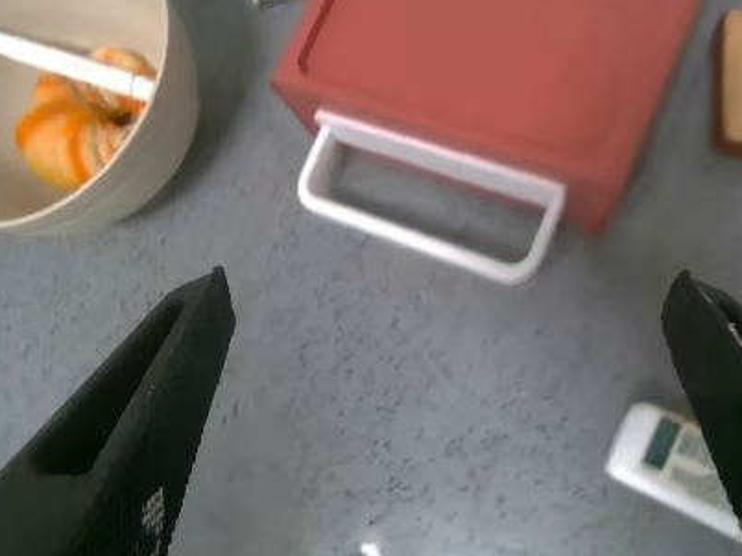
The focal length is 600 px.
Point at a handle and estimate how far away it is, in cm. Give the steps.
Position in the image: (456, 165)
Edge pixels: (305, 162), (550, 239)
Apparent span = √((550 - 305)² + (239 - 162)²) = 257 px
Real span ≈ 14.8 cm
Distance from the camera = focal length × real span / apparent span = 600 × 14.8 / 257 = 34.6 cm
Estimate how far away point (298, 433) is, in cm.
37.2
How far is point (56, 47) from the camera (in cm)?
39.6
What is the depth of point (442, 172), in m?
0.342
